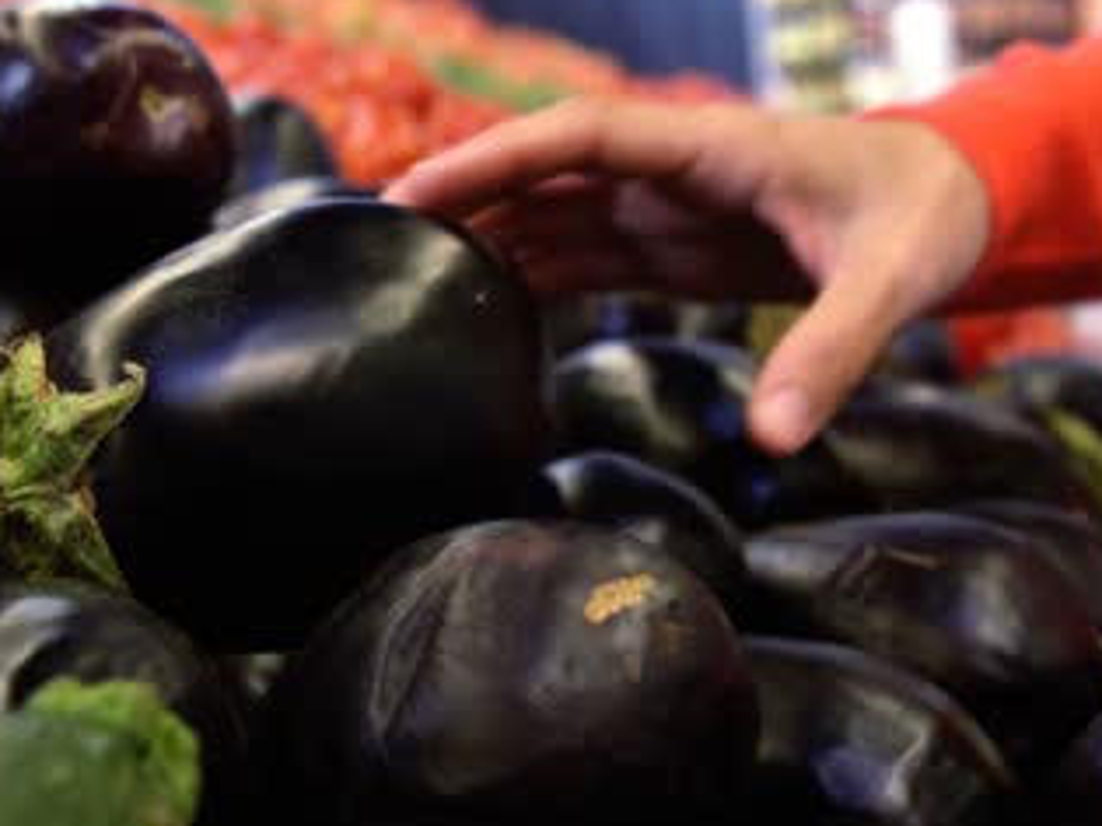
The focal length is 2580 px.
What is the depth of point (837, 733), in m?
0.715
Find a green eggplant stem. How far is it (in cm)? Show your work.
Pixel: (50, 470)
Edge pixels: (36, 337), (54, 579)
Apparent size = sqrt((54 - 36)^2 + (579 - 337)^2) = 243 px
Real size ≈ 6.5 cm
Distance from the camera = focal length * real size / apparent size = 2580 * 6.5 / 243 = 69.0 cm
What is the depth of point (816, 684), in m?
0.726
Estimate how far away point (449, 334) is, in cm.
73.1
